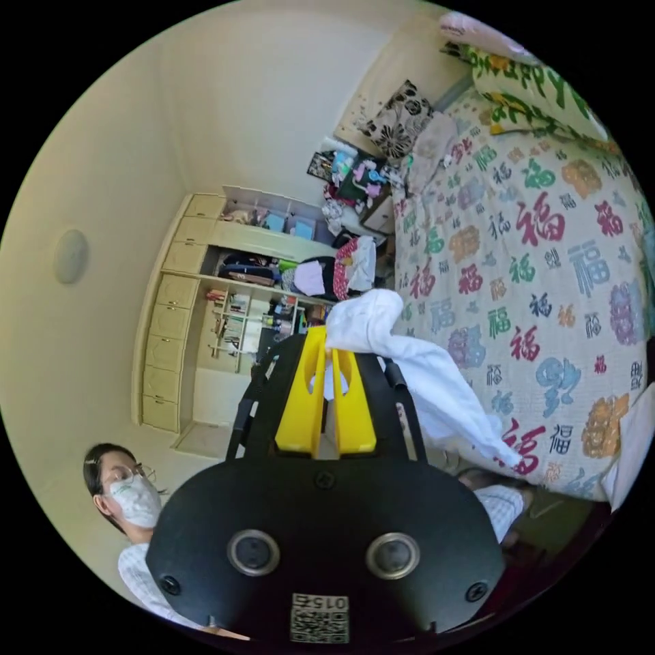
> Depth estimate for the point at (482,354), please. Measure in m. Round it.
Approximately 0.5 meters
> Estimate the real-world distance between the point at (482,354) and the point at (381,426). Measure in m. Round it.
Approximately 0.7 meters
> How far from the camera would you say the point at (258,166) is, in m? Round it.
Approximately 1.6 meters
> Tell me the distance from the viewpoint to the point at (344,273). Measure in m. Round it.
Approximately 1.7 meters
> Looking at this photo, is the point at (198,221) or the point at (381,426) farther from where the picture was taken?
The point at (198,221)
